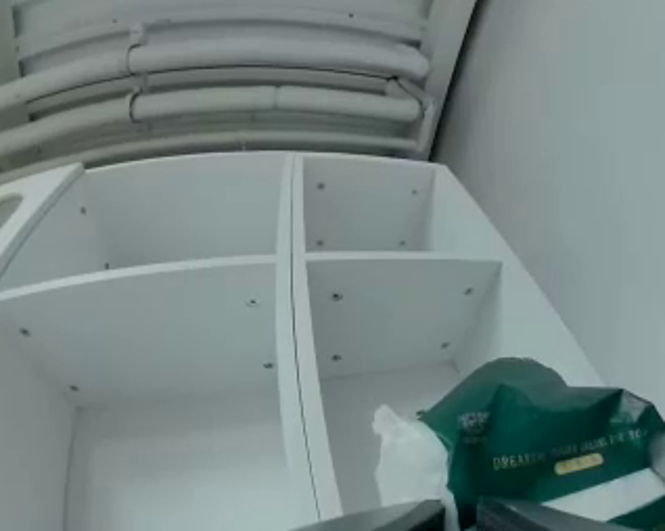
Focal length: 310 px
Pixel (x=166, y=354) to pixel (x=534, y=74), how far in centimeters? 111.4 centimeters.
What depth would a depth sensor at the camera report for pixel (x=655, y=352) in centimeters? 36.5 centimeters.
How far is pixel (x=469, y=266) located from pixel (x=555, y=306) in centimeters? 48.5 centimeters.
